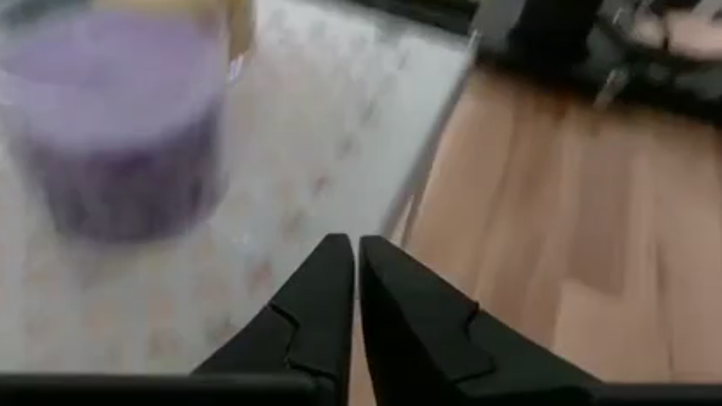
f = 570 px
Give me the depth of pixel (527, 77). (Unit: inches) 20.5
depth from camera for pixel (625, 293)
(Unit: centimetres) 36.6
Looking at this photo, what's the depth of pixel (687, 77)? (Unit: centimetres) 49.9
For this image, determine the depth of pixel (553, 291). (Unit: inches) 14.1
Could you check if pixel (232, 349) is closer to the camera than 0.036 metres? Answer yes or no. no
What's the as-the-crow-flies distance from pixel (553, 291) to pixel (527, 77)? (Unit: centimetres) 23.5
